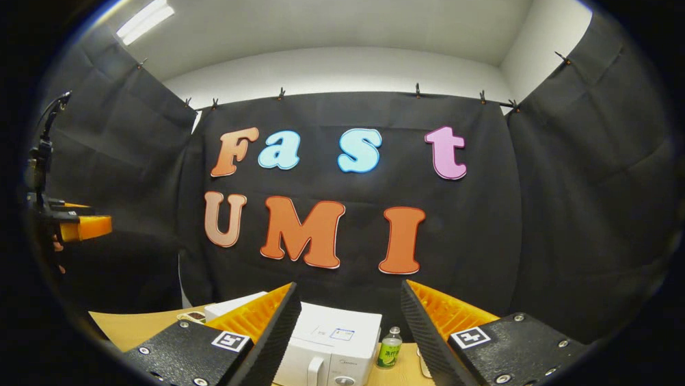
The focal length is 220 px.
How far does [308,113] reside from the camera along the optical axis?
38.65 inches

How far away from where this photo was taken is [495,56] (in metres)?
1.311

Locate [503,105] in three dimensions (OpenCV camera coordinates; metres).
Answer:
(0.879, -0.535, 0.852)

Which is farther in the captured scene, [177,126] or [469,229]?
[177,126]

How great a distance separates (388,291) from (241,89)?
2140mm

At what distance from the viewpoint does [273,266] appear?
81.6 centimetres

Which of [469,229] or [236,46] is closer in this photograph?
[469,229]

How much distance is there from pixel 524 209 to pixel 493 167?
248 mm

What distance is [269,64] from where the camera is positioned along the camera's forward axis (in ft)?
5.755

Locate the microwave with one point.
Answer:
(329, 356)

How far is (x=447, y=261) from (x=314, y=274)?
505 millimetres

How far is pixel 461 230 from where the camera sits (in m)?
0.722

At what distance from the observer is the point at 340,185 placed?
856mm

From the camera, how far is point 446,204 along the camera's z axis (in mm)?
762

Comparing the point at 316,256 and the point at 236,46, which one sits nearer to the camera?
the point at 316,256

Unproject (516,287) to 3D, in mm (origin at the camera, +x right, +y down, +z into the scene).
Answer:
(694, 439, 580)

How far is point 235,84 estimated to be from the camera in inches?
68.12

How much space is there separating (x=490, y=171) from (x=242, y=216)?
1.100m
